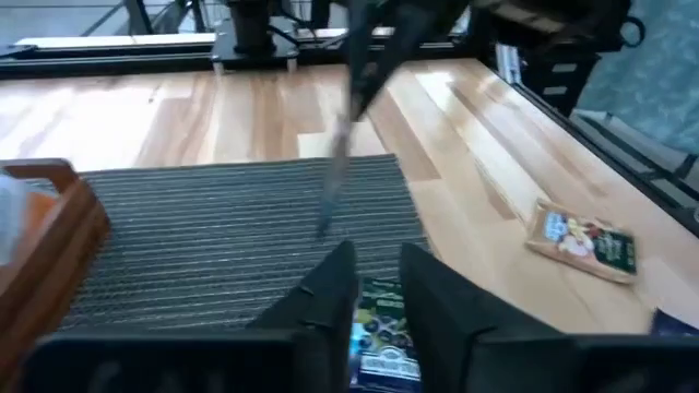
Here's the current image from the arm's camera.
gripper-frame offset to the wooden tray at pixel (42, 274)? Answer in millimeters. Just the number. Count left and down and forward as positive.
+198, +59, +86
